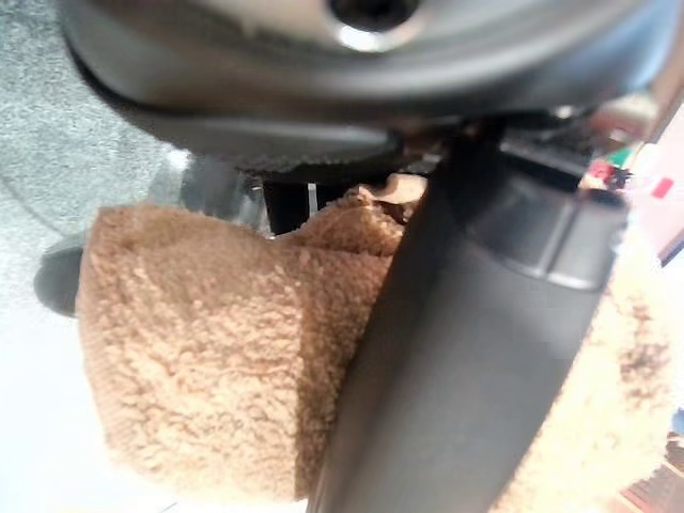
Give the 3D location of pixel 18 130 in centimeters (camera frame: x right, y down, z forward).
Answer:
(-42.1, -17.1, 38.9)

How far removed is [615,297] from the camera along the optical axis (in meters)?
0.086

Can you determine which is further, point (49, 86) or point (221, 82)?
point (49, 86)

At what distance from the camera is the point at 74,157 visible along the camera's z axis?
44.5 centimetres

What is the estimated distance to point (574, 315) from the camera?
62 mm

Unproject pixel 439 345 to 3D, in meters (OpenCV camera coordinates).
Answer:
(0.017, 0.016, 0.066)

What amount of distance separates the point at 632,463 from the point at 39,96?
617mm

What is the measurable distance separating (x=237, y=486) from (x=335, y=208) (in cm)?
7.6

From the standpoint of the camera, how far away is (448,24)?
4.5 centimetres

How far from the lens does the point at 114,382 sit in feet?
0.245

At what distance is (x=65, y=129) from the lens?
0.424 meters

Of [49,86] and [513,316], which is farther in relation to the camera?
[49,86]

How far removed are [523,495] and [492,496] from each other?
0.021 metres

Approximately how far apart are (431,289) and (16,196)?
58.9 centimetres

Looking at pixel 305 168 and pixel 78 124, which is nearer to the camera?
pixel 305 168

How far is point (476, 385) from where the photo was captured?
6.6cm

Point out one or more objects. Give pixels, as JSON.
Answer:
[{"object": "cloth", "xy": [213, 342]}]

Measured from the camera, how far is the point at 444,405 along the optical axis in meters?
0.068
